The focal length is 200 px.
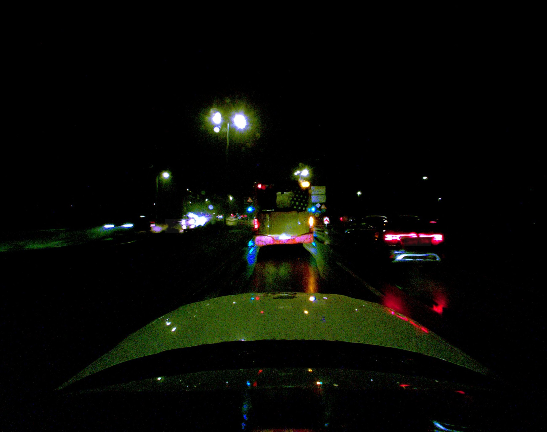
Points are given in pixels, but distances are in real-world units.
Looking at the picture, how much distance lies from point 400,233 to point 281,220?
4.17 metres

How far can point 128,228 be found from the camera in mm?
17485

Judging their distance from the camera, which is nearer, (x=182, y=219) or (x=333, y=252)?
(x=333, y=252)

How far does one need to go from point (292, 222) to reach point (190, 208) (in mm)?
4163

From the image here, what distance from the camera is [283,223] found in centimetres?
823

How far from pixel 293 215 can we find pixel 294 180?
4.67ft

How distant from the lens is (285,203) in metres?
8.25

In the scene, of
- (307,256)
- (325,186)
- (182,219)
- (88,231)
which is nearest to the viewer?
(307,256)

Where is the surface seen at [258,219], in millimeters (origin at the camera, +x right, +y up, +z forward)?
(-764, -172, 8189)

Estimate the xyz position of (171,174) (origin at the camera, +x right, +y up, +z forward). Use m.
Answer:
(-25.73, 9.62, 49.77)

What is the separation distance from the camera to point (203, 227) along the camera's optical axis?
11.4m

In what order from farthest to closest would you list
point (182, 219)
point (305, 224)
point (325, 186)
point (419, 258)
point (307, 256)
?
1. point (182, 219)
2. point (325, 186)
3. point (305, 224)
4. point (307, 256)
5. point (419, 258)

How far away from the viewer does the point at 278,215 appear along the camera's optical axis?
26.9 feet

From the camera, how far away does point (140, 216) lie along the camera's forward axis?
33.7 metres

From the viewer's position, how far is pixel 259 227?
27.0ft

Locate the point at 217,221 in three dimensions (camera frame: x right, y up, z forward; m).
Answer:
(-4.21, -0.48, 14.42)

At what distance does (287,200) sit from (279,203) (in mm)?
346

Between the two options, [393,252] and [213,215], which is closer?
[393,252]

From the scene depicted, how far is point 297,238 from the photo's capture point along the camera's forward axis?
324 inches

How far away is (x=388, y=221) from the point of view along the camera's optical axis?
5862mm

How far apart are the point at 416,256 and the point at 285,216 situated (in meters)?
4.50

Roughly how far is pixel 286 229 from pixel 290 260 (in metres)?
1.23

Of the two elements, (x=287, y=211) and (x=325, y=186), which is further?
(x=325, y=186)
